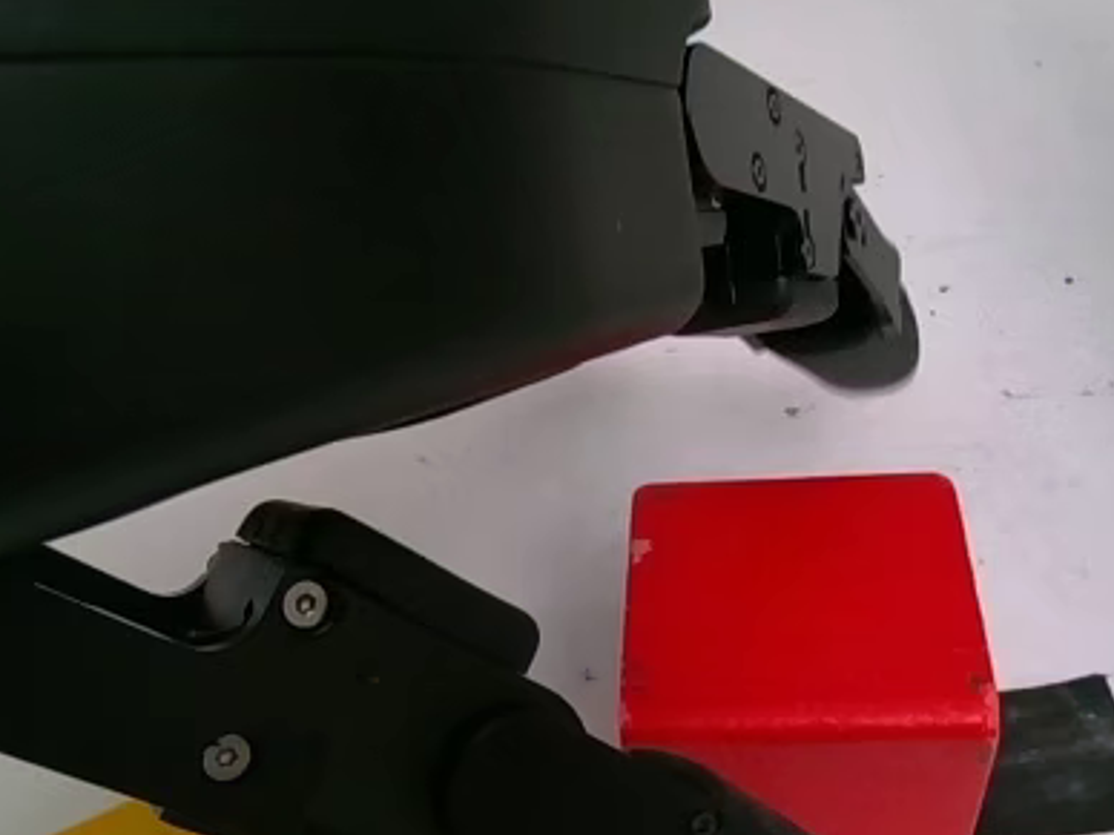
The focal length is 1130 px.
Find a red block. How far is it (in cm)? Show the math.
Location: (802, 649)
Endpoints: (624, 678), (991, 678)
Size in the image = 991 - 624 = 367 px
Physical size ≈ 4.6 cm
Distance from the camera = focal length × physical size / size in the image = 1130 × 4.6 / 367 = 14.2 cm
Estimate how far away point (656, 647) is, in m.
0.147
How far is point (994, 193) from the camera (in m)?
0.283
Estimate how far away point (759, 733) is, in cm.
13.9
